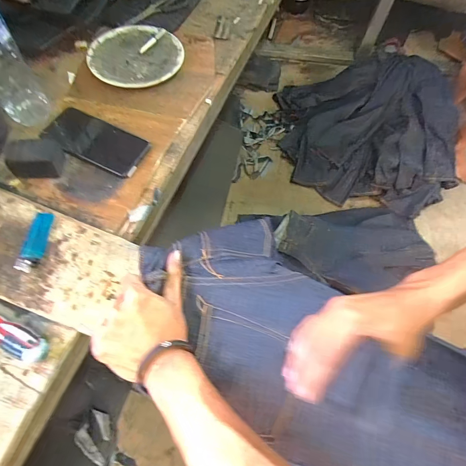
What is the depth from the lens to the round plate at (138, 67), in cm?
59.6
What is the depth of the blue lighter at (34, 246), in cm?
41.5
